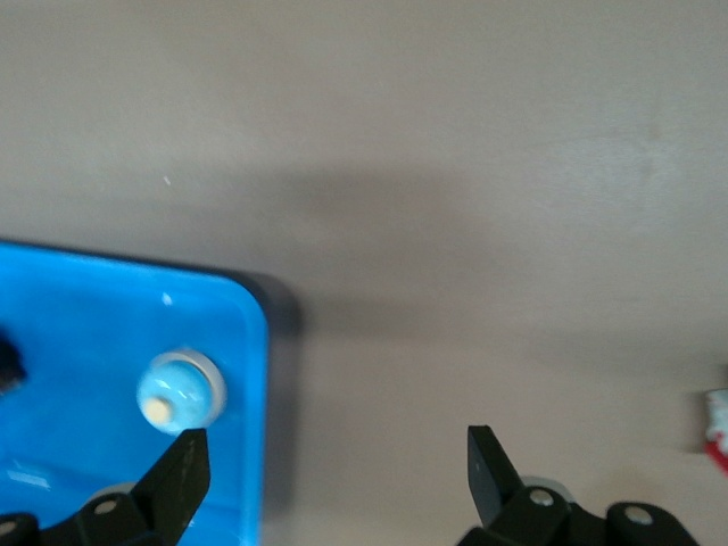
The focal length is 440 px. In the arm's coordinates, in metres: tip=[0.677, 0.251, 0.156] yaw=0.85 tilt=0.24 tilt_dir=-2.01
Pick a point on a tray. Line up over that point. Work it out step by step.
Tray: pixel (79, 341)
Where the gripper would land: (399, 318)
Offset right in the image ~ -0.278 m
Offset up in the image ~ -0.034 m
Image right, in the arm's axes = (cos(yaw), sin(yaw)) = (cos(0.85), sin(0.85)) = (0.660, 0.751)
Image up, in the arm's axes = (-sin(yaw), cos(yaw)) = (-0.751, 0.660)
Move = offset right * image right + offset up * image up = -0.278 * (0.660, 0.751) + (-0.034) * (-0.751, 0.660) = (-0.158, -0.231) m
Goal = tip + move = (0.677, 0.251) + (-0.158, -0.231) = (0.519, 0.020) m
Distance to move = sqrt((-0.158)**2 + (-0.231)**2) = 0.280 m
Lined up to begin with (within 0.02 m)? 0.280 >= 0.02, so no
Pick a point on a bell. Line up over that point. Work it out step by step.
Bell: pixel (180, 393)
Where the gripper would land: (399, 318)
Offset right in the image ~ -0.158 m
Offset up in the image ~ -0.055 m
Image right, in the arm's axes = (cos(yaw), sin(yaw)) = (cos(0.85), sin(0.85)) = (0.660, 0.751)
Image up, in the arm's axes = (-sin(yaw), cos(yaw)) = (-0.751, 0.660)
Move = offset right * image right + offset up * image up = -0.158 * (0.660, 0.751) + (-0.055) * (-0.751, 0.660) = (-0.063, -0.155) m
Goal = tip + move = (0.677, 0.251) + (-0.063, -0.155) = (0.614, 0.096) m
Distance to move = sqrt((-0.063)**2 + (-0.155)**2) = 0.167 m
Lined up to begin with (within 0.02 m)? 0.167 >= 0.02, so no
